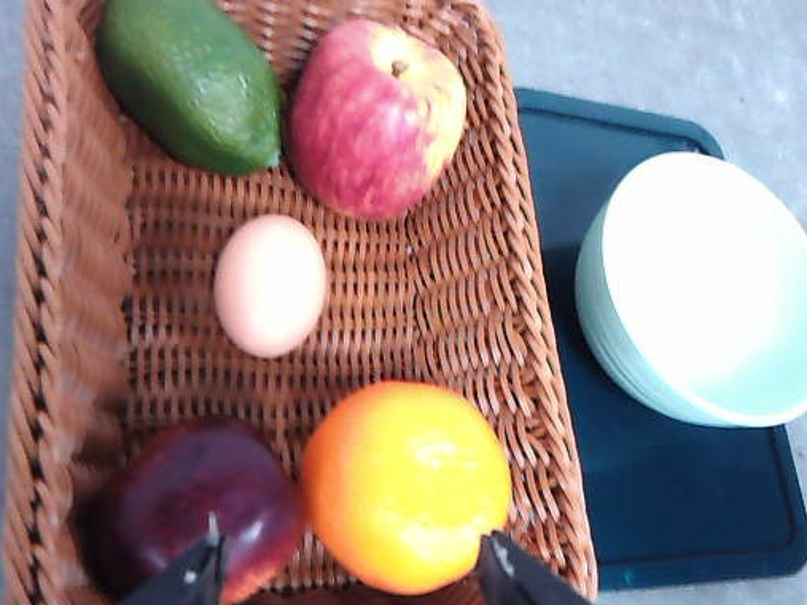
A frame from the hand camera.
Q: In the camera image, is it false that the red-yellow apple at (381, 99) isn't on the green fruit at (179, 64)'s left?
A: no
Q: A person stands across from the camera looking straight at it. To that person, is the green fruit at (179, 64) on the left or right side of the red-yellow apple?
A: right
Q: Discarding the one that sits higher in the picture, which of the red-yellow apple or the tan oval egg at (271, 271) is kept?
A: the tan oval egg
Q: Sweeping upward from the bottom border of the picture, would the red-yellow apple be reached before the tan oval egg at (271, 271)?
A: no
